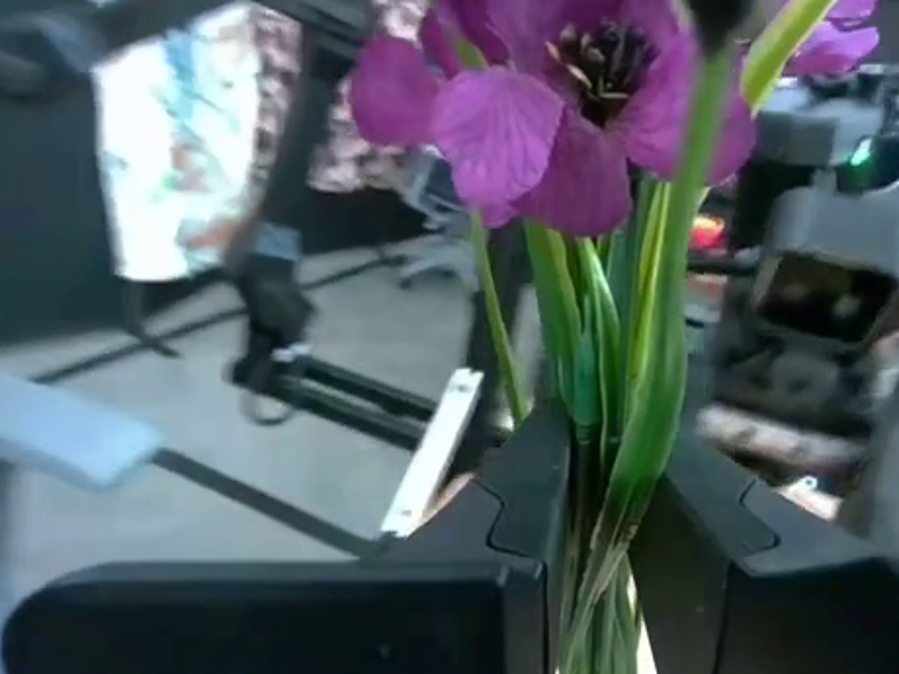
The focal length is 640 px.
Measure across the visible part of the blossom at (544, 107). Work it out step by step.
Real size ≈ 4.6 cm
Endpoints: (352, 107), (686, 107)
Size in pixels = 686 - 352 = 334 px
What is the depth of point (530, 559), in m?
0.057
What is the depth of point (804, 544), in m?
0.061
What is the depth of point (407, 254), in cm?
392.3
